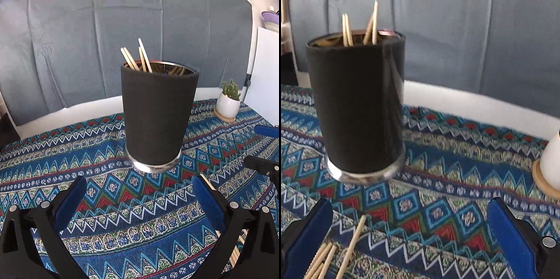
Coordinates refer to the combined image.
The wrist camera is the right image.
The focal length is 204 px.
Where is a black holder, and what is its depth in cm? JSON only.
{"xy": [358, 109], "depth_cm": 19.0}
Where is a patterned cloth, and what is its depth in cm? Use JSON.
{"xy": [440, 221], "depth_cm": 20.6}
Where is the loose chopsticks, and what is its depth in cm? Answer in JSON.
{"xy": [339, 278], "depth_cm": 15.0}
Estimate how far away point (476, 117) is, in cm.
45.2
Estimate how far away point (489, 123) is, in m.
0.444
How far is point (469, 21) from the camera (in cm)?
33.5
